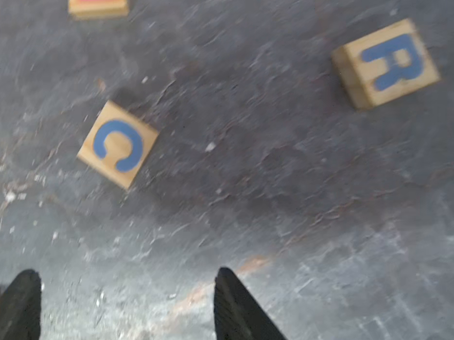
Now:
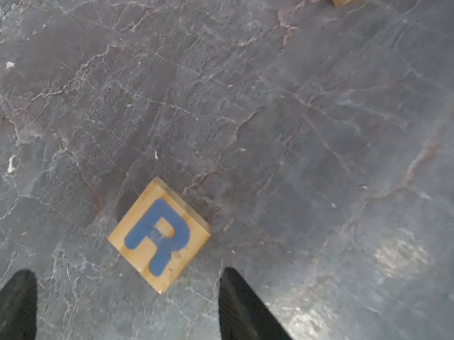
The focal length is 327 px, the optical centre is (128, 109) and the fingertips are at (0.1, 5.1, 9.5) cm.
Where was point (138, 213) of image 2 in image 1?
[381, 38]
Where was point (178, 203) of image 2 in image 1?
[421, 45]
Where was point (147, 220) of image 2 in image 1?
[388, 45]
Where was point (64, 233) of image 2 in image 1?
[278, 36]
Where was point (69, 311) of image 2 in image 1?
[254, 98]
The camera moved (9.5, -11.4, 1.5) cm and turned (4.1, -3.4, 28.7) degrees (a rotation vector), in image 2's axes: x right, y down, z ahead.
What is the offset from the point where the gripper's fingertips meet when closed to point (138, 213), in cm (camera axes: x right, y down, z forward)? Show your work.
In image 1: (381, 38)
Lens distortion: small
Corrected for the turn = (381, 38) rotated by (-4.1, 3.4, -28.7) degrees = (343, -60)
Disparity in y = -60 - 213 = -273 px
Pixels from centre = -60 - 109 = -169 px
Depth = (focal length * move down - pixels from centre * move ahead) / disparity = (327 * (-11.4) - (-169) * 1.5) / (-273) = (-3727.8 - (-253.5)) / (-273) = -3474.3 / (-273) = 12.7 cm
Right of the camera: about 0.4 cm
Down from the camera: about 3.8 cm
Offset = (right, down, depth) - fingertips = (0.4, 3.8, 12.7) - (0.1, 5.1, 9.5) = (0.3, -1.3, 3.2) cm
Between the fingers? no
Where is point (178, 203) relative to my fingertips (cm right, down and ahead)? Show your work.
In image 1: (421, 45)
Lens distortion: small
Corrected for the turn = (421, 45) rotated by (-4.1, 3.4, -28.7) degrees = (384, -75)
Disparity in y = -75 - 203 = -278 px
Pixels from centre = -75 - 109 = -184 px
Depth = (focal length * move down - pixels from centre * move ahead) / disparity = (327 * (-11.4) - (-184) * 1.5) / (-278) = (-3727.8 - (-276)) / (-278) = -3451.8 / (-278) = 12.4 cm
Right of the camera: about 1.9 cm
Down from the camera: about 3.3 cm
Offset = (right, down, depth) - fingertips = (1.9, 3.3, 12.4) - (0.1, 5.1, 9.5) = (1.8, -1.8, 2.9) cm
Between the fingers? no
